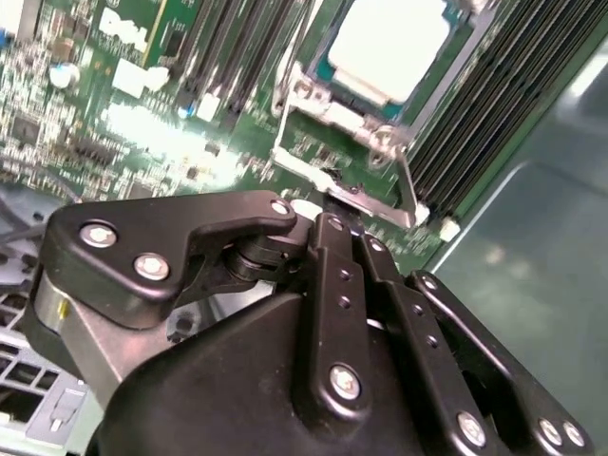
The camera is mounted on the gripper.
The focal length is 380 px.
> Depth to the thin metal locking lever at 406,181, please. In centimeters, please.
19cm
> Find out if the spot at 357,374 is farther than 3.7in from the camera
Nope
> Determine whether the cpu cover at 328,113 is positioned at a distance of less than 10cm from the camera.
Nope
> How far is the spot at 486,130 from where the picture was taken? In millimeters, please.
190mm
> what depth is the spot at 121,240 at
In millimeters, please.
72mm
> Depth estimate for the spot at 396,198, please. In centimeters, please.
21cm
